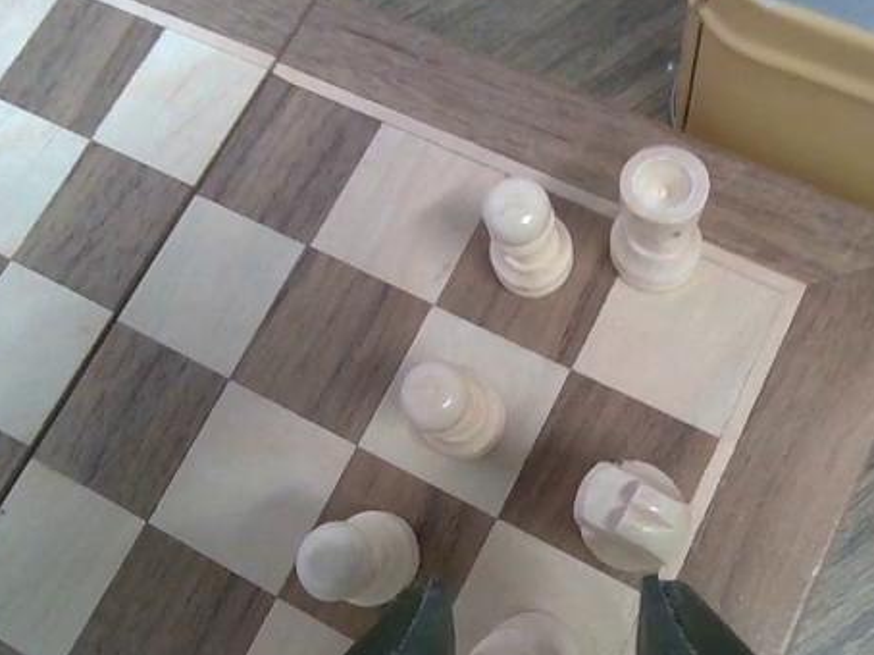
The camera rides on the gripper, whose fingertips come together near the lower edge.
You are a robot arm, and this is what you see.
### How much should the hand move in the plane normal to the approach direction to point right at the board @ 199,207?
Left: 73 mm / up: 33 mm

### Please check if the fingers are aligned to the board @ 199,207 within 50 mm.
No

